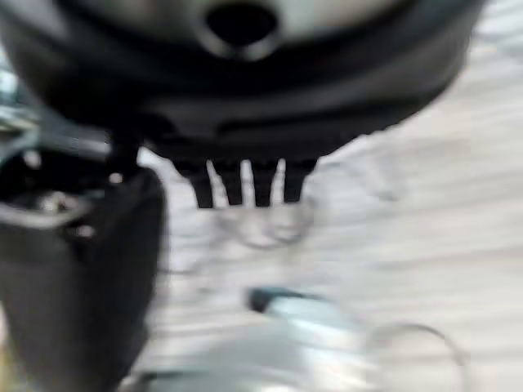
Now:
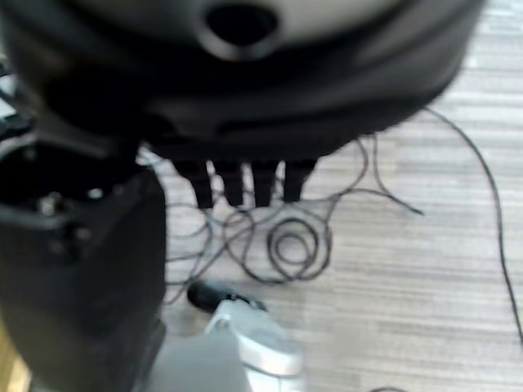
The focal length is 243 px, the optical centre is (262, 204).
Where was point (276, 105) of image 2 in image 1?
on the gripper
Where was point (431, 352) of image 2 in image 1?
[495, 290]
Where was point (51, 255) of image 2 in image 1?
on the gripper
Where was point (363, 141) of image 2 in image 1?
hidden
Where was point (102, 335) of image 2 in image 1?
on the gripper
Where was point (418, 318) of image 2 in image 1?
[472, 257]
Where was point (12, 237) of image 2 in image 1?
on the gripper
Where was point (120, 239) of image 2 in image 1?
on the gripper
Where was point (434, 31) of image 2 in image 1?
on the gripper
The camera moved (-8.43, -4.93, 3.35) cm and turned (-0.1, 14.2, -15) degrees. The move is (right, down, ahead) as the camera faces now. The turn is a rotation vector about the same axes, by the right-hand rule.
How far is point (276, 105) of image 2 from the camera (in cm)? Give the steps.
Match in image 1: it moves with the camera, so can't triangulate
Depth ≈ 5.1 cm
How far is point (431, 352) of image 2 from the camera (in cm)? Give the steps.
Match in image 1: (495, 290)
Lens distortion: small
With the camera's turn undone = (495, 290) rotated by (0.1, -14.2, 15) degrees = (377, 317)
Parallax in x = 377 - 431 = -54 px
Pixels from centre = 377 - 262 = 115 px
Depth = (focal length · move right - pixels from centre · move ahead) / parallax = (243 · (-8.43) - 115 · 3.35) / (-54) = (-2048.49 - 385.25) / (-54) = -2433.74 / (-54) = 45.1 cm
